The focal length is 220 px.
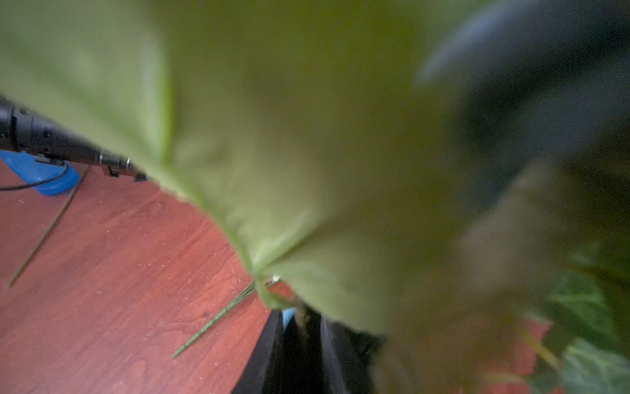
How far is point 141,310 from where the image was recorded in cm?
28.3

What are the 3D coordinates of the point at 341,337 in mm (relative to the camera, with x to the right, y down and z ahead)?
(13, 45, 73)

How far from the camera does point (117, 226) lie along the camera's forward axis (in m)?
0.348

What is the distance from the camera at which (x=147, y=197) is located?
386 mm

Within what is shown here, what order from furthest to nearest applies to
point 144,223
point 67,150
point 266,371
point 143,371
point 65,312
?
point 144,223 > point 65,312 > point 143,371 > point 67,150 > point 266,371

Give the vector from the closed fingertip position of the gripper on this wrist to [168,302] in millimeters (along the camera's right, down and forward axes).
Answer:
(-175, 86, 198)

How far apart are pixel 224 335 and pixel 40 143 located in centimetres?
26.1

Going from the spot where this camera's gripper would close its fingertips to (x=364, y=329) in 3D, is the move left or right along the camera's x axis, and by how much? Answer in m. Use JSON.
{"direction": "right", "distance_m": 0.022}

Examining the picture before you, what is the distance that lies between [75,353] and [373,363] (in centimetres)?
33.0

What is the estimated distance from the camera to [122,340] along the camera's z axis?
263mm

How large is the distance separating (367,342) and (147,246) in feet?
1.163

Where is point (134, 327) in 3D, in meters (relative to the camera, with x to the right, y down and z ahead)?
(-0.205, 0.155, 0.272)

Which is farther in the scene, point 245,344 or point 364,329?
point 245,344

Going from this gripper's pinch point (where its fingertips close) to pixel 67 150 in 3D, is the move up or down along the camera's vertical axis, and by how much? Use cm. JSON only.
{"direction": "up", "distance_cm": 8.6}

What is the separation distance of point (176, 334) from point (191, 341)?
0.021 metres

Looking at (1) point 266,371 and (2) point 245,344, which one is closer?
(1) point 266,371

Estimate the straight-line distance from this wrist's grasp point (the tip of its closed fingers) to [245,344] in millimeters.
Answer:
232

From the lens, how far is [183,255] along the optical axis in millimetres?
333

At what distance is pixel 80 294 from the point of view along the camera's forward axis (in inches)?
11.24

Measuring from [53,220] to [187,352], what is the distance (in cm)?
28.8

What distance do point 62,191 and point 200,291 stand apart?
0.949 ft

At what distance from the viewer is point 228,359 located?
0.265m

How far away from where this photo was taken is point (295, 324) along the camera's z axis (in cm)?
7.3

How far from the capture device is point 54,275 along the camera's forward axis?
0.964ft

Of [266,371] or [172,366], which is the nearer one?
[266,371]

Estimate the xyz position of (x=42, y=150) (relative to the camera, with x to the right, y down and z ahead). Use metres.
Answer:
(-0.229, -0.035, 0.195)

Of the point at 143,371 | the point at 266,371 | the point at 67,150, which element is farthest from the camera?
the point at 143,371
